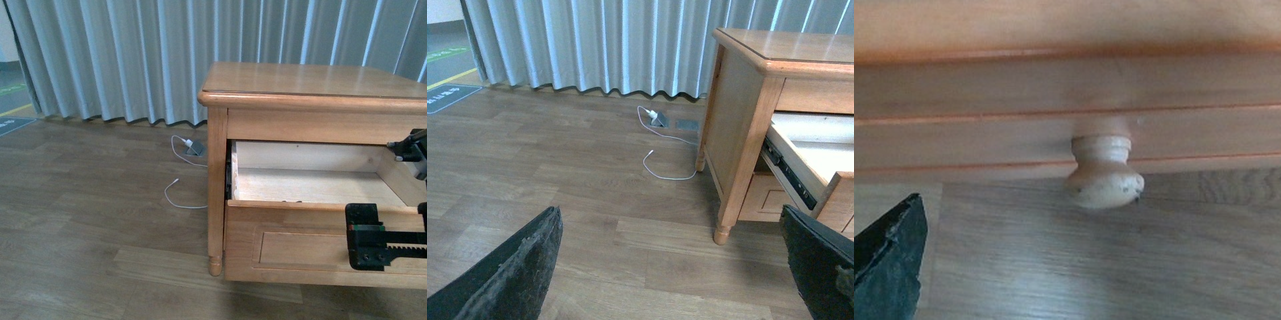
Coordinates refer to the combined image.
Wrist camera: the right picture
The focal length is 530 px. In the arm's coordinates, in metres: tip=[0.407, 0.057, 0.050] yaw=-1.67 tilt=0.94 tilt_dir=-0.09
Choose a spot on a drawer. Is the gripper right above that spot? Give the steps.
Drawer: at (1090, 98)
Where the gripper would land: (1100, 293)
Error right in the image ≈ -0.009 m
Error up in the image ≈ 0.028 m
Image right, in the arm's axes = (cos(yaw), sin(yaw)) = (cos(-1.67), sin(-1.67)) = (-0.099, -0.995)
Image up, in the arm's axes = (-sin(yaw), cos(yaw)) = (0.995, -0.099)
Move = error right · image right + error up · image up = -0.009 · (-0.099, -0.995) + 0.028 · (0.995, -0.099) = (0.029, 0.006) m
Goal = tip + move = (0.407, 0.057) + (0.029, 0.006) = (0.436, 0.063) m
Distance to move = √(0.029² + 0.006²) = 0.030 m
Lined up (within 0.02 m)? 0.030 ≥ 0.02, so no
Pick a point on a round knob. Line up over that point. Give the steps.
Round knob: at (1106, 169)
Where the gripper would land: (1100, 293)
Error right in the image ≈ -0.004 m
Error up in the image ≈ 0.021 m
Image right, in the arm's axes = (cos(yaw), sin(yaw)) = (cos(-1.67), sin(-1.67)) = (-0.099, -0.995)
Image up, in the arm's axes = (-sin(yaw), cos(yaw)) = (0.995, -0.099)
Move = error right · image right + error up · image up = -0.004 · (-0.099, -0.995) + 0.021 · (0.995, -0.099) = (0.021, 0.002) m
Goal = tip + move = (0.407, 0.057) + (0.021, 0.002) = (0.428, 0.059) m
Distance to move = √(0.021² + 0.002²) = 0.021 m
Already lined up (within 0.02 m)? 0.021 ≥ 0.02, so no
